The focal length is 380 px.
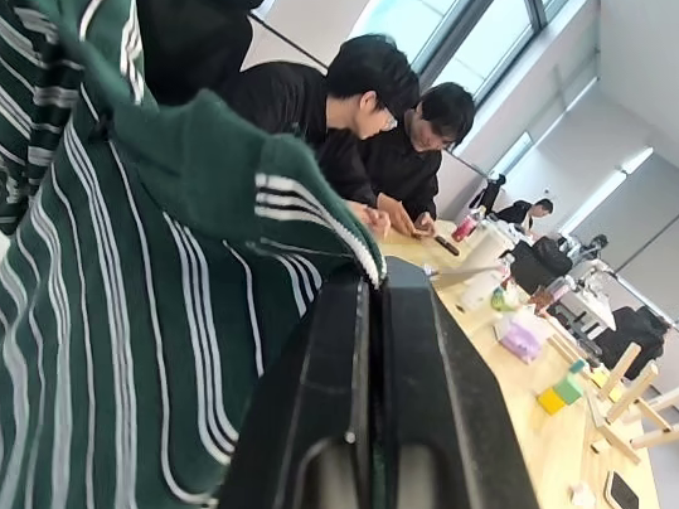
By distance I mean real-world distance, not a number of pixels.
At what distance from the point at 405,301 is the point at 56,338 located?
149mm

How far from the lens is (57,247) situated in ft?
0.537

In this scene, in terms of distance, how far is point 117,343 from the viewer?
0.457ft

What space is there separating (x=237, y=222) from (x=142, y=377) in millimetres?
68

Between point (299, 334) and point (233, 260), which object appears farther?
point (233, 260)

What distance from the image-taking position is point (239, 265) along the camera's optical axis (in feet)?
0.370

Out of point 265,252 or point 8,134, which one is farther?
point 8,134

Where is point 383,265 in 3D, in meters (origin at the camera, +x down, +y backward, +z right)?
(0.002, -0.085, 0.010)

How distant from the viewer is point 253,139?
0.091 m

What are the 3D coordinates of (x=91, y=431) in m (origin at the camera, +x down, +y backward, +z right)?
(0.061, -0.138, -0.086)

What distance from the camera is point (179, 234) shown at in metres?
0.125

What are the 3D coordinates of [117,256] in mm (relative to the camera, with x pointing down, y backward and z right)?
(1, -142, -78)

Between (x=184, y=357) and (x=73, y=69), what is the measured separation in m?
0.135

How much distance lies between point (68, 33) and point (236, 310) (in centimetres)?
13.2

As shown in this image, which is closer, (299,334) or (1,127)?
(299,334)

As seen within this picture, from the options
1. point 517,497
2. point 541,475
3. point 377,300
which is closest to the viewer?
point 517,497

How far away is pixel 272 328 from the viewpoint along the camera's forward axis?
0.112 meters

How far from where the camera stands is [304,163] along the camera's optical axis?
0.268ft

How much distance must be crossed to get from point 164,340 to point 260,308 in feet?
0.137

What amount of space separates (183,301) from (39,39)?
13.9 centimetres

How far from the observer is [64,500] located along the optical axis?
0.138m

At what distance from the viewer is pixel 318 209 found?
3.38 inches

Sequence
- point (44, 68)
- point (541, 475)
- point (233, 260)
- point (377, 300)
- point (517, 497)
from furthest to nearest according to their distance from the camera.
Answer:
point (541, 475), point (44, 68), point (233, 260), point (377, 300), point (517, 497)
